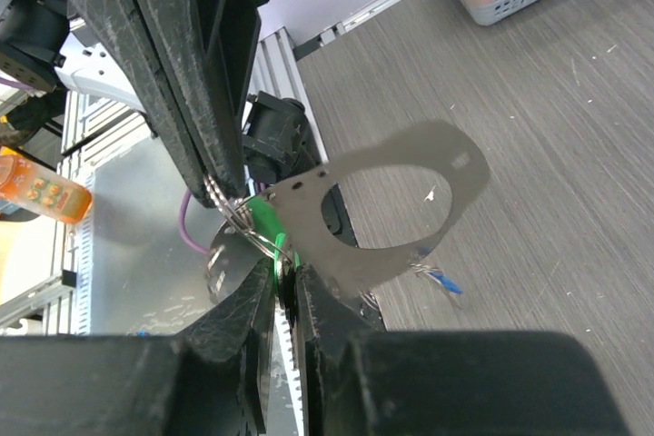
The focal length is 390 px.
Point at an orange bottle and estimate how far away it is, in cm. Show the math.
Location: (20, 182)
Opposite edges: (16, 204), (33, 163)
Size in pixels = √((33 − 16)² + (204 − 163)²) = 44 px
Real size ≈ 7.4 cm
Depth = focal length × real size / size in pixels = 390 × 7.4 / 44 = 65.6 cm
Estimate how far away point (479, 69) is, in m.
0.488
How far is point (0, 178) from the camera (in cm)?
63.0
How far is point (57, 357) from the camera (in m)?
0.034
